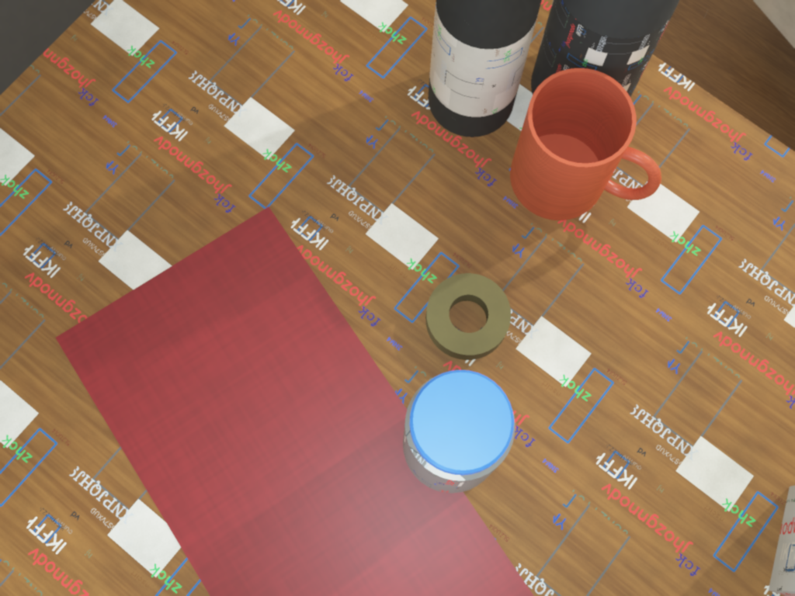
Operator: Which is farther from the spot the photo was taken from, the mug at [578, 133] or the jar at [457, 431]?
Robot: The mug.
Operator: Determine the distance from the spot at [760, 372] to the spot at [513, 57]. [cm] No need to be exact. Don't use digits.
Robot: Thirty-three centimetres.
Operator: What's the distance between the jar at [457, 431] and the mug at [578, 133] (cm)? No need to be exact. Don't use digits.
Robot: Thirty-two centimetres.
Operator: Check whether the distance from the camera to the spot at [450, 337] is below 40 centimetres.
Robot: No.
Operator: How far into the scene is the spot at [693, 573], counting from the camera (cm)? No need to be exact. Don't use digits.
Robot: Seventy-seven centimetres.
